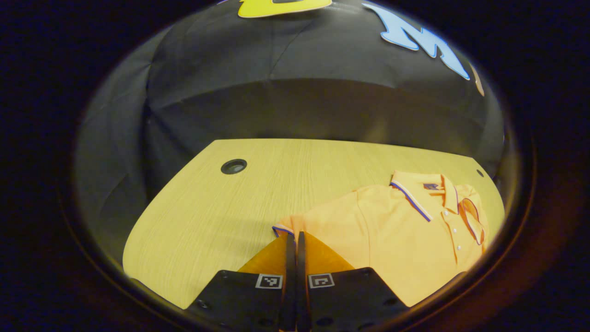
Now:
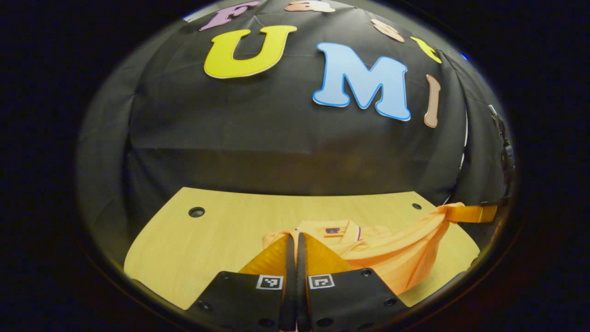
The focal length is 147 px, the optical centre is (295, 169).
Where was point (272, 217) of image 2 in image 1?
[355, 168]
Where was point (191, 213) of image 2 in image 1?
[225, 169]
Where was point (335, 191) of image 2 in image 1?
[414, 142]
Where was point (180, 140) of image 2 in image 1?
[211, 82]
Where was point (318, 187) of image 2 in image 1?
[398, 135]
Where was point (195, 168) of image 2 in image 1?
[232, 113]
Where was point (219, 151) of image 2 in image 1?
[268, 84]
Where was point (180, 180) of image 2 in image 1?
[212, 133]
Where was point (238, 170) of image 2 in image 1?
[296, 108]
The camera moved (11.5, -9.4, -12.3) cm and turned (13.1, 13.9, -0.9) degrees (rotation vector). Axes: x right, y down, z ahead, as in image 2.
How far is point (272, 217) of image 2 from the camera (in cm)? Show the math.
Same point in image 1: (355, 168)
Lens distortion: too large to triangulate
Depth by eye: about 40.1 cm
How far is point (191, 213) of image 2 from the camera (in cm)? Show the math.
Same point in image 1: (225, 169)
Lens distortion: too large to triangulate
Depth by eye: about 34.4 cm
